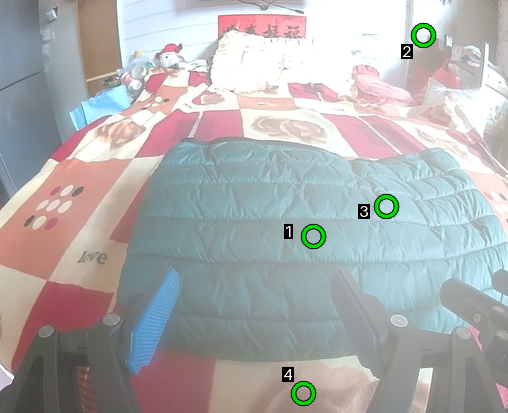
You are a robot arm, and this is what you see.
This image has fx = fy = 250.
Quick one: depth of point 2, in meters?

0.943

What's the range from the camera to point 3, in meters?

0.208

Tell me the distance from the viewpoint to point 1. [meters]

0.192

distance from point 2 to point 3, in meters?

1.548

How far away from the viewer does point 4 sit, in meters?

0.167

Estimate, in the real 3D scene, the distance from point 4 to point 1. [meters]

0.142

